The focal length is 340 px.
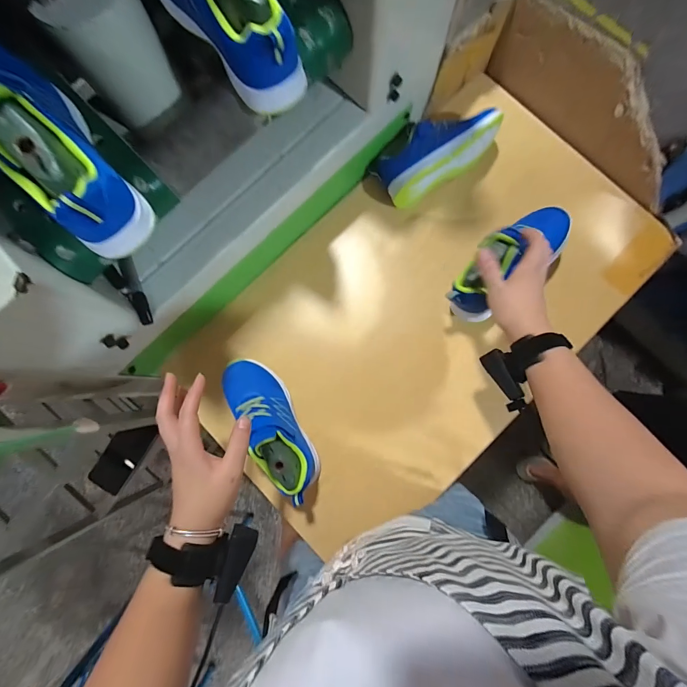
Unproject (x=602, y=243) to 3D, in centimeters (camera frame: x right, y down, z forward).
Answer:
(45.0, -17.4, 58.5)

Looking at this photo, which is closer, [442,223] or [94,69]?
[94,69]

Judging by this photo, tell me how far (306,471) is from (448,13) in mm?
649

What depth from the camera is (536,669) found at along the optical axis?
160mm

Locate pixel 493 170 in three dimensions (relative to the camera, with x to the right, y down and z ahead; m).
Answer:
(0.272, -0.313, 0.609)

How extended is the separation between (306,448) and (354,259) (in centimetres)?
33.0

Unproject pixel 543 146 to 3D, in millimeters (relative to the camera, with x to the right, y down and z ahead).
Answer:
(359, -353, 603)

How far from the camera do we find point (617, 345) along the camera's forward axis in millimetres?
1434

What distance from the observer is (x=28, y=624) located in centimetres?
124.9

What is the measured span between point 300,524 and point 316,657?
33.4 cm

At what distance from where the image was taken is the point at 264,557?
4.131 feet

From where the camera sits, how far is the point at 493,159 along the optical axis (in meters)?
0.60

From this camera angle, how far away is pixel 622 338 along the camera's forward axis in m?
1.41

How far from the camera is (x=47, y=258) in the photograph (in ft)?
1.15

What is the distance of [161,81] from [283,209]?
19.8 cm

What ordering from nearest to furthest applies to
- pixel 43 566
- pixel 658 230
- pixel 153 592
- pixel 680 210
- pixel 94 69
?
1. pixel 153 592
2. pixel 94 69
3. pixel 658 230
4. pixel 680 210
5. pixel 43 566

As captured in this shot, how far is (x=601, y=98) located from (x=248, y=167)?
565mm

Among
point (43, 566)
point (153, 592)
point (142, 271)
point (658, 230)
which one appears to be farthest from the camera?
point (43, 566)

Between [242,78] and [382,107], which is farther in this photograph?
[382,107]

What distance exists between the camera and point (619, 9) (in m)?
1.59

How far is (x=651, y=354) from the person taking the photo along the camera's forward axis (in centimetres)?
134.0

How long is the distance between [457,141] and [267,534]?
1.37m

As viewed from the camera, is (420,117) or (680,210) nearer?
(420,117)
